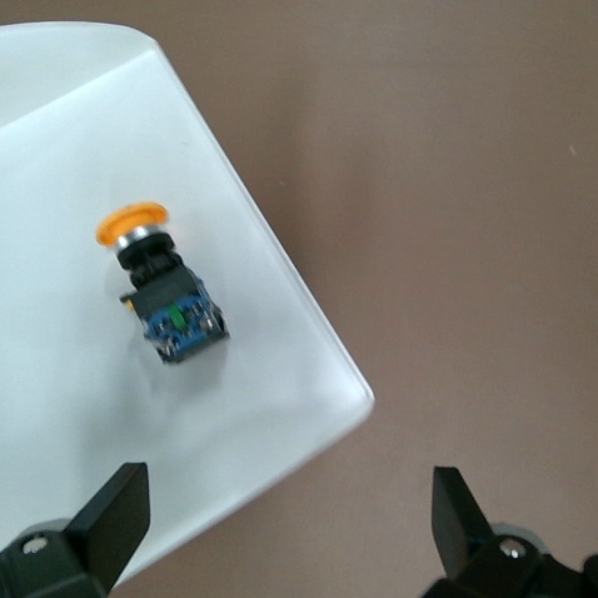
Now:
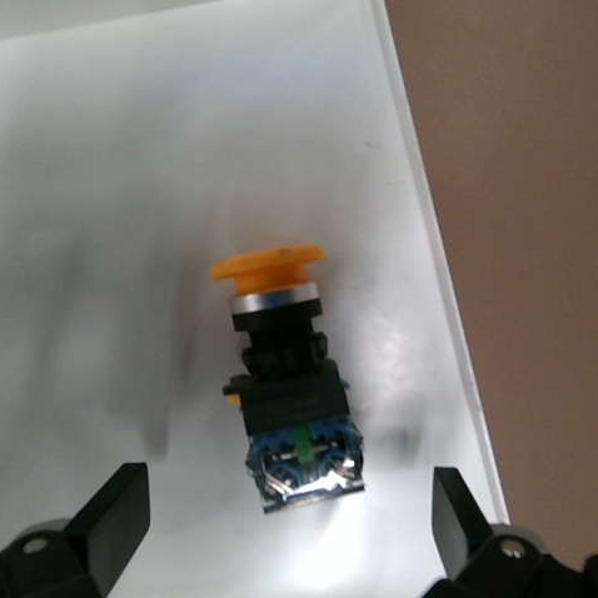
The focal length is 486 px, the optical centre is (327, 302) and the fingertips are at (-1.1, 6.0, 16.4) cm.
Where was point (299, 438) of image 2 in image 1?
[172, 312]
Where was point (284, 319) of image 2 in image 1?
[142, 245]
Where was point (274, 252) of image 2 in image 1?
[122, 208]
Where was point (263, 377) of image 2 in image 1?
[140, 283]
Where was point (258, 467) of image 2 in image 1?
[153, 337]
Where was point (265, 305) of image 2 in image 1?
[129, 241]
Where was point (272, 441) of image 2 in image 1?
[156, 318]
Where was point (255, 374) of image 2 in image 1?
[138, 285]
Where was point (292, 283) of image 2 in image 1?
[142, 225]
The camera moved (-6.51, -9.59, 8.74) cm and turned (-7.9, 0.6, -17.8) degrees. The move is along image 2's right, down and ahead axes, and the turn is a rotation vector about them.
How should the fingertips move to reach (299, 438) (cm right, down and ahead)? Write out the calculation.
Same point in image 1: (172, 312)
Lens distortion: small
With the camera's turn undone = (172, 312) rotated by (7.9, -0.6, 17.8) degrees = (179, 196)
Shift in y = 196 − 438 = -242 px
Pixels from centre = 196 − 302 = -106 px
Depth = (focal length × move down − pixels from centre × move ahead) / shift = (486 × (-9.59) − (-106) × 8.74) / (-242) = (-4660.74 − (-926.44)) / (-242) = -3734.3 / (-242) = 15.4 cm
Right of the camera = (x − centre x) × depth / focal length = (299 − 327) × 15.4 / 486 = -0.9 cm
Down from the camera = (y − centre y) × depth / focal length = (438 − 302) × 15.4 / 486 = 4.3 cm
From the fingertips = (right, down, depth) − fingertips = (-0.9, 4.3, 15.4) − (-1.1, 6.0, 16.4) = (0.2, -1.7, -1.0) cm
Is that point where the fingertips would close? maybe
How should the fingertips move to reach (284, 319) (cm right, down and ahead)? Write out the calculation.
Same point in image 1: (142, 245)
Lens distortion: small
With the camera's turn undone = (142, 245) rotated by (7.9, -0.6, 17.8) degrees = (168, 119)
Shift in y = 119 − 319 = -200 px
Pixels from centre = 119 − 302 = -183 px
Depth = (focal length × move down − pixels from centre × move ahead) / shift = (486 × (-9.59) − (-183) × 8.74) / (-200) = (-4660.74 − (-1599.42)) / (-200) = -3061.32 / (-200) = 15.3 cm
Right of the camera = (x − centre x) × depth / focal length = (284 − 327) × 15.3 / 486 = -1.4 cm
Down from the camera = (y − centre y) × depth / focal length = (319 − 302) × 15.3 / 486 = 0.5 cm
From the fingertips = (right, down, depth) − fingertips = (-1.4, 0.5, 15.3) − (-1.1, 6.0, 16.4) = (-0.3, -5.5, -1.1) cm
Is that point where the fingertips would close? no
